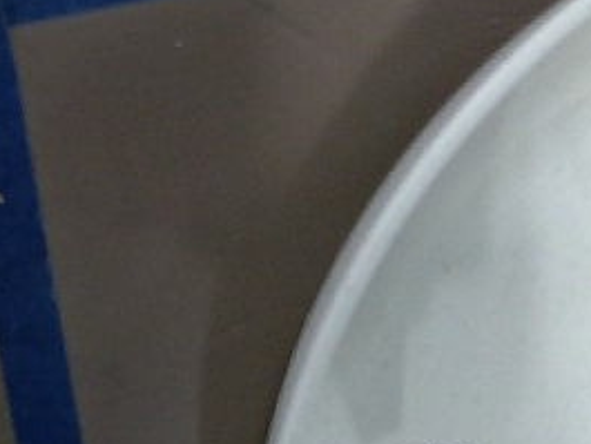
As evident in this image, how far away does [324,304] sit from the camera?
17.6cm

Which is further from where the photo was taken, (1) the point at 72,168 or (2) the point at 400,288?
(2) the point at 400,288

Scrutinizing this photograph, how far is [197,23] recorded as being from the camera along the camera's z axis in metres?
0.16

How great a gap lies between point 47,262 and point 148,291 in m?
0.02

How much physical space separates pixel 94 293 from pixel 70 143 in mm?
25

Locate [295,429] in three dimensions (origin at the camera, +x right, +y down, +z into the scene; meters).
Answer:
(0.000, 0.034, 0.174)

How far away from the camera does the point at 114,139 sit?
0.527 ft

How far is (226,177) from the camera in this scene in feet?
0.56

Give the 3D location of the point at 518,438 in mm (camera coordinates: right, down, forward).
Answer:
(41, 40, 204)

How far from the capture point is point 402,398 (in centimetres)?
18.7

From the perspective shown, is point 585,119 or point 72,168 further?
point 585,119

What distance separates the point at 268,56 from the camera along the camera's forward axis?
0.17m

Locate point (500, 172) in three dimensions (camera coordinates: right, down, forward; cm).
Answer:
(3.4, -0.8, 18.2)

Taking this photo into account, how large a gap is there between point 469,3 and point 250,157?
0.05 metres

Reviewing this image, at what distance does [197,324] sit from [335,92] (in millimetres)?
45

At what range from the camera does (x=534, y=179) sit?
0.19 metres

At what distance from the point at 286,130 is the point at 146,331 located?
0.04 m

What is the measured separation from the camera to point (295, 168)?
0.18 m

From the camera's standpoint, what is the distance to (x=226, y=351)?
7.11 inches

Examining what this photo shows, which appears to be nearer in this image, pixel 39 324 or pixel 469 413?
pixel 39 324

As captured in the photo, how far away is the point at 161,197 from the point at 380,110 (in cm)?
4.1
